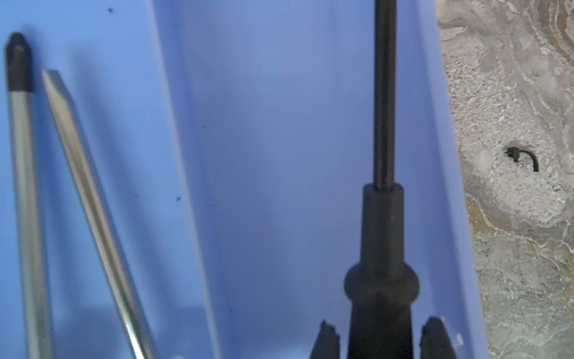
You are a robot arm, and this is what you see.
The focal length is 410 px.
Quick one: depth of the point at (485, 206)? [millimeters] Looks like 229 millimeters.
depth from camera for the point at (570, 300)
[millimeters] I'd estimate 241 millimeters.
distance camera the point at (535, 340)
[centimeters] Looks like 24.4 centimeters.
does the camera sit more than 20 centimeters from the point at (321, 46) Nope
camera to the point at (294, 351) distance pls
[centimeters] It's 12.0 centimeters away.
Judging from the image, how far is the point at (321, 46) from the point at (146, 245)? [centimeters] Around 6.5 centimeters, point to point.
